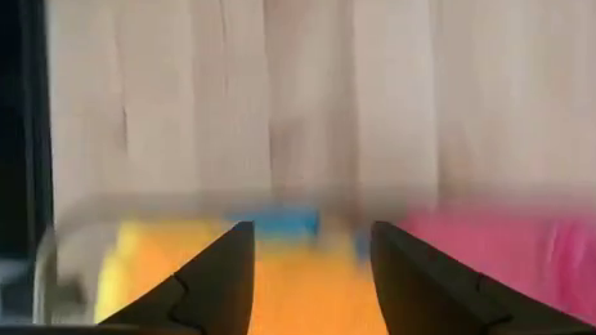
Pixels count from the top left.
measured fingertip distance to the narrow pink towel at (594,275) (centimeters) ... 17.4
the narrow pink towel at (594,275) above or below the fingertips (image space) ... below
